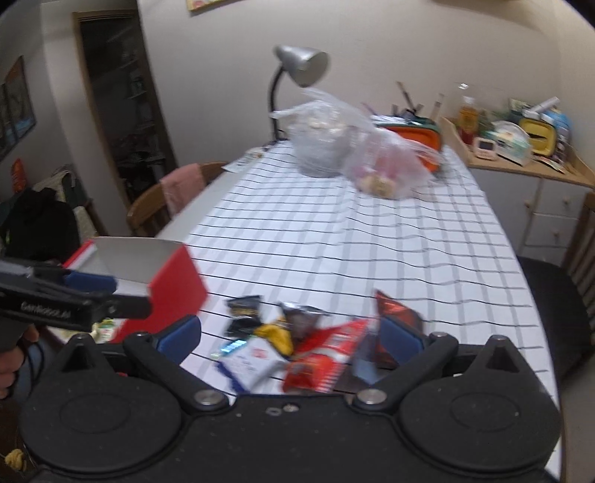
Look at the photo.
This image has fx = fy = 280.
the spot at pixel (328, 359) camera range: 23.7 cm
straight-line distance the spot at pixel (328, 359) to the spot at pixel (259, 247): 32.1 cm
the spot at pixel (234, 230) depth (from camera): 58.8 cm
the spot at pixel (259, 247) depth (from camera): 52.4 cm
